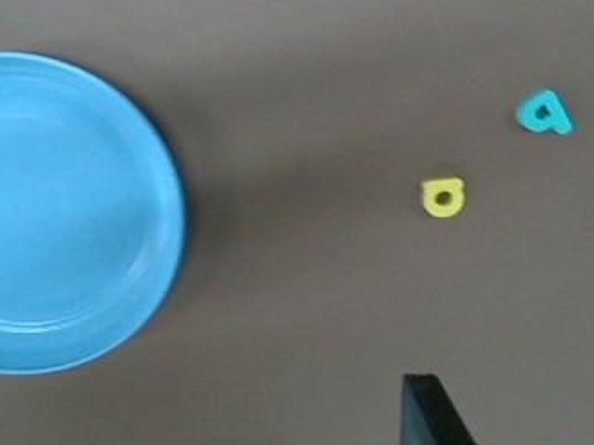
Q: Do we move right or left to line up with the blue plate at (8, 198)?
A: left
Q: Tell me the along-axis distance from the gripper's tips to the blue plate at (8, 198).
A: 0.259 metres
